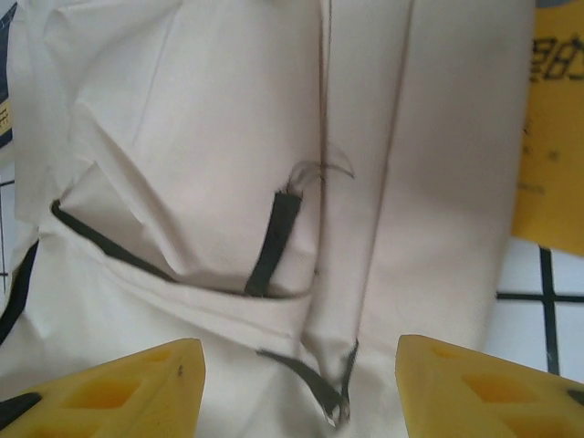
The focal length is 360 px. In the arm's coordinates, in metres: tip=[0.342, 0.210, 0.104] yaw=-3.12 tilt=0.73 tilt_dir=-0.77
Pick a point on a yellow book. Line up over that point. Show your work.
Yellow book: pixel (550, 200)
Spot straight below the gripper: (384, 307)
Offset right in the picture ~ 0.059 m
Offset up in the picture ~ 0.042 m
Picture right, in the arm's axes = (cos(yaw), sin(yaw)) = (cos(-3.12), sin(-3.12)) = (-1.000, -0.022)
Picture up, in the arm's axes = (-sin(yaw), cos(yaw)) = (0.022, -1.000)
Move = offset right * picture right + offset up * picture up = 0.059 * (-1.000, -0.022) + 0.042 * (0.022, -1.000) = (-0.058, -0.043) m
Goal = tip + move = (0.342, 0.210) + (-0.058, -0.043) = (0.284, 0.167) m
Length of the move = sqrt((-0.058)**2 + (-0.043)**2) = 0.072 m
Lined up before the move (within 0.02 m)? 0.072 >= 0.02, so no
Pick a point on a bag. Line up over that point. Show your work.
Bag: pixel (276, 180)
Spot straight below the gripper: (384, 307)
Offset right in the picture ~ -0.042 m
Offset up in the picture ~ 0.056 m
Picture right, in the arm's axes = (cos(yaw), sin(yaw)) = (cos(-3.12), sin(-3.12)) = (-1.000, -0.022)
Picture up, in the arm's axes = (-sin(yaw), cos(yaw)) = (0.022, -1.000)
Move = offset right * picture right + offset up * picture up = -0.042 * (-1.000, -0.022) + 0.056 * (0.022, -1.000) = (0.043, -0.055) m
Goal = tip + move = (0.342, 0.210) + (0.043, -0.055) = (0.385, 0.155) m
Length of the move = sqrt(0.043**2 + (-0.055)**2) = 0.070 m
Lined up before the move (within 0.02 m)? 0.070 >= 0.02, so no
